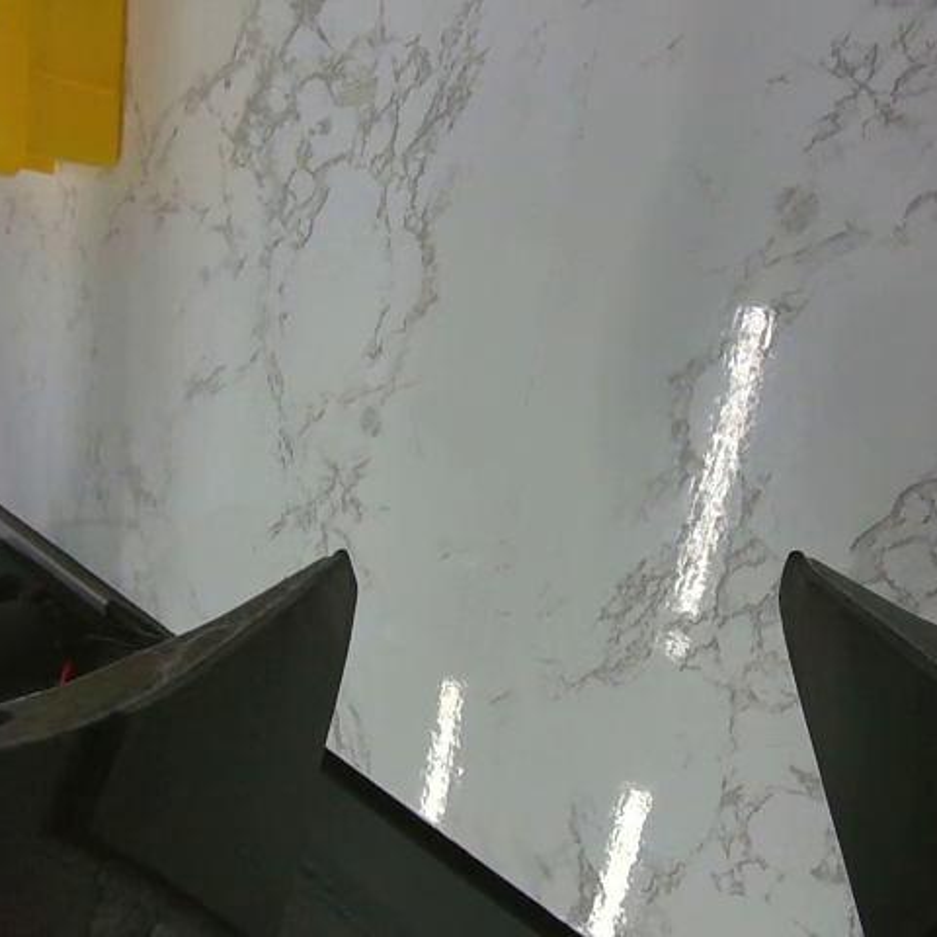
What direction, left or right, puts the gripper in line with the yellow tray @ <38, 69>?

left

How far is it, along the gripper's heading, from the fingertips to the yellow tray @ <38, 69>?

11.8 in

